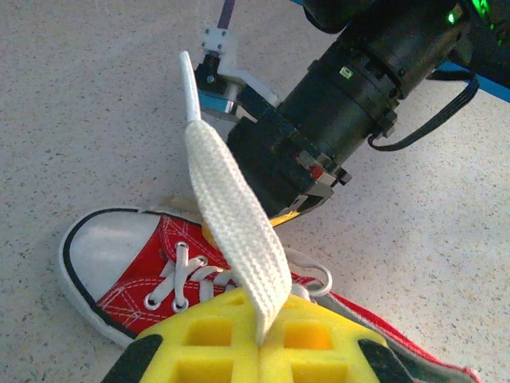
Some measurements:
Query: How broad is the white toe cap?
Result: 5.2 cm
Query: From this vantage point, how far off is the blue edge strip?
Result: 55.1 cm
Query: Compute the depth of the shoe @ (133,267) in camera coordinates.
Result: 18.8 cm
